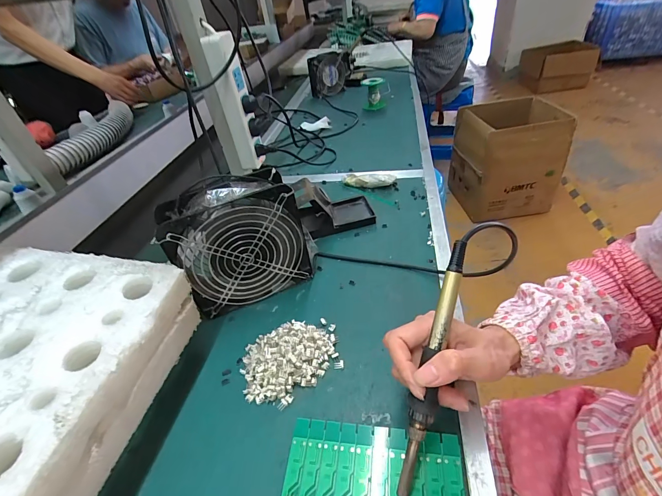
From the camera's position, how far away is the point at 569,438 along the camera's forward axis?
14.46 inches

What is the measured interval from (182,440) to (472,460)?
257mm

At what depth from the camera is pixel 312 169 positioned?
696mm

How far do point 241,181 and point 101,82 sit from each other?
1231mm

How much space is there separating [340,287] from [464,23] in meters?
1.947

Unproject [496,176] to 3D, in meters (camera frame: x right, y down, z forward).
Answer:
(0.777, -0.338, 1.531)

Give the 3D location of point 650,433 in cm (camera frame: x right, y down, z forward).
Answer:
(22.9, 13.3, 23.3)

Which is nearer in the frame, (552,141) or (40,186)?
(40,186)

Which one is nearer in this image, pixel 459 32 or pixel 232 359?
pixel 232 359

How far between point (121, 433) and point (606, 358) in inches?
16.94

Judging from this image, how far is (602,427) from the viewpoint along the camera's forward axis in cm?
34.2

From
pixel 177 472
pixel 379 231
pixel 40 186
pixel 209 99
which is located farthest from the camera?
pixel 40 186

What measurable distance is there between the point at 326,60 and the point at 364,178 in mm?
677

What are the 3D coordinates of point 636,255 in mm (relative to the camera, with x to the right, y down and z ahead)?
(295, 7, 315)

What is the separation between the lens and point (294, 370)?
13.15 inches

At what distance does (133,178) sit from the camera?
0.649m

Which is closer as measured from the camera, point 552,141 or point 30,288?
point 30,288

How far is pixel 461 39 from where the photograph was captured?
1738mm

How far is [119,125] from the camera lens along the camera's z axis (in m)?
1.052

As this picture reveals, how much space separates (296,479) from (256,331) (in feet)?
0.548

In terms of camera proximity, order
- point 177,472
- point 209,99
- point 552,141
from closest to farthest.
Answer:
point 177,472
point 209,99
point 552,141

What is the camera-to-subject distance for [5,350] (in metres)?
0.258

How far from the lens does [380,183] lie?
0.596m
